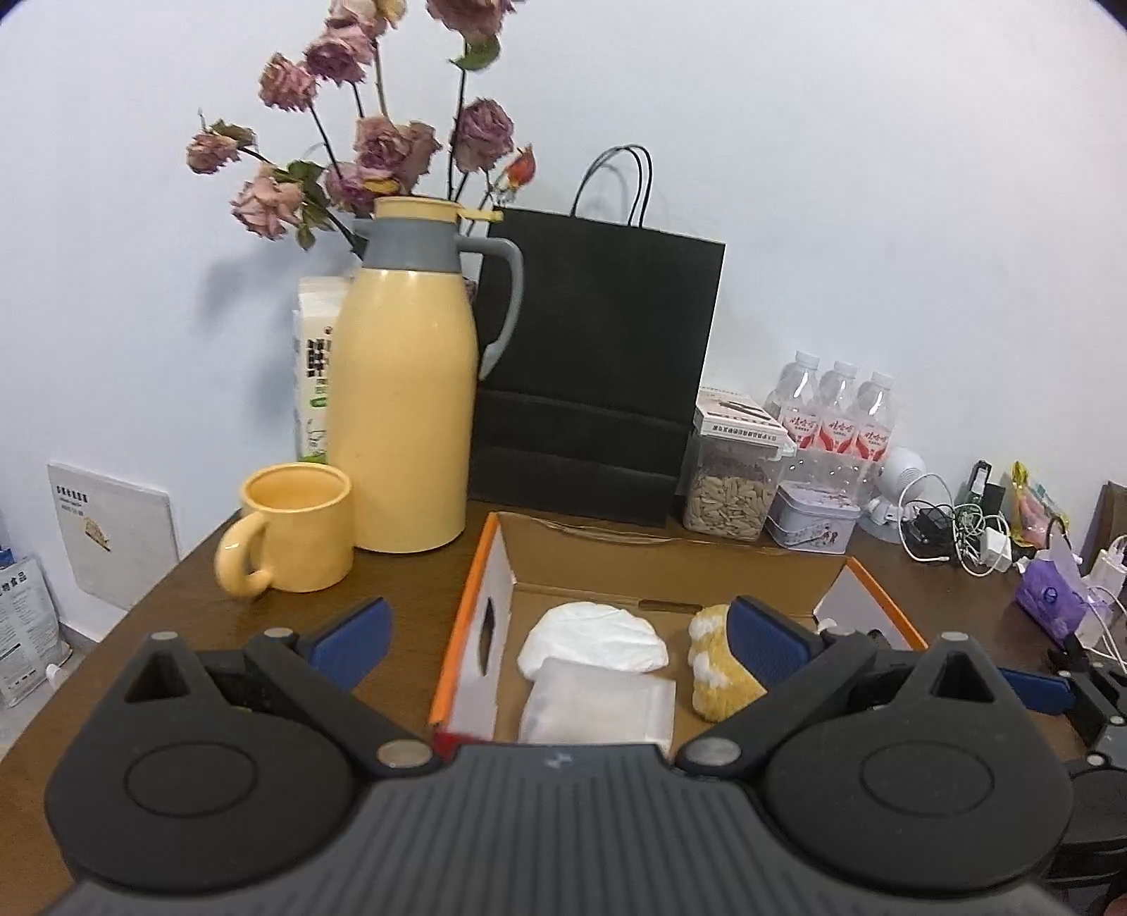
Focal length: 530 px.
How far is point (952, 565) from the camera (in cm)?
61.0
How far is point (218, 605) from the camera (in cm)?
34.5
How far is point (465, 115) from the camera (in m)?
0.393
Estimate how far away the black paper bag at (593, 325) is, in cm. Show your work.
Real size ≈ 32.5 cm
Edge pixels: (564, 512), (609, 223)
Apparent size = √((609 - 564)² + (512 - 223)²) = 292 px
Depth = focal length × real size / apparent size = 530 × 32.5 / 292 = 59.0 cm
